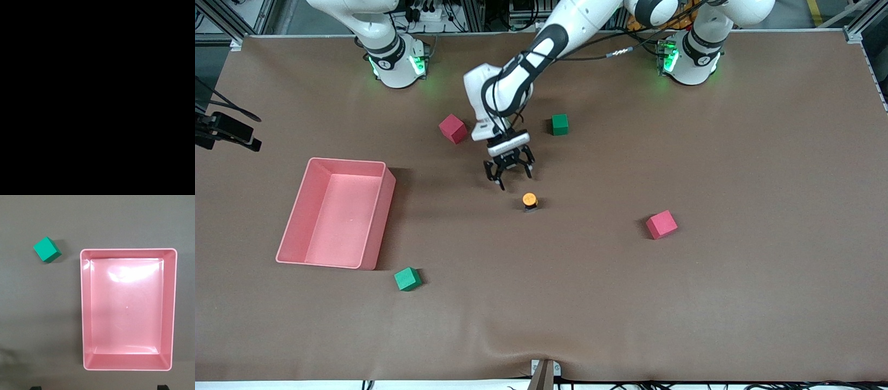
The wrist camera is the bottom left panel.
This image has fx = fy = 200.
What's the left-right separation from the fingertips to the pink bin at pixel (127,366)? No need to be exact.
right: 5cm
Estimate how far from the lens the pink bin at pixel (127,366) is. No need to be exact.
55cm
